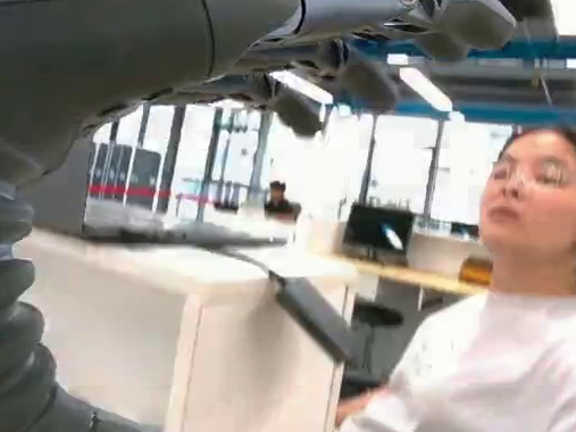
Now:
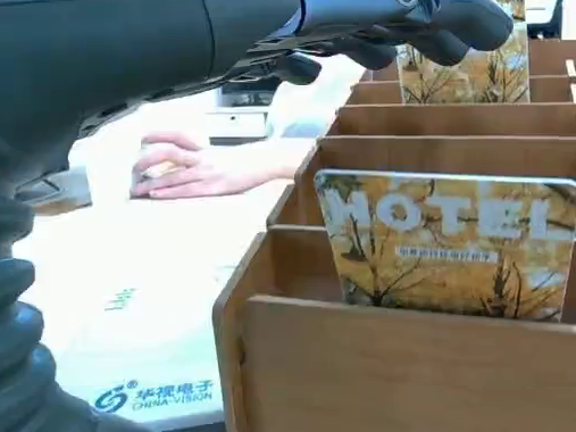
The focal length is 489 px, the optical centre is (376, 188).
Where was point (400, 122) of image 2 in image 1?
out of view
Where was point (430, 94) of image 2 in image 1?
out of view
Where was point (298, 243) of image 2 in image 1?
out of view
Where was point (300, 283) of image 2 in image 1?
out of view
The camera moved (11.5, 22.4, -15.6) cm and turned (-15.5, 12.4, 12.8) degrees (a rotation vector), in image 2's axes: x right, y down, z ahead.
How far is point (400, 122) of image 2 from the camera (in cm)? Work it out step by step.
Same point in image 1: out of view, so can't triangulate
Depth by eye ≈ 20.2 cm
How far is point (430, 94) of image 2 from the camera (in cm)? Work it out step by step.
Same point in image 1: out of view, so can't triangulate
Depth by eye ≈ 21.3 cm
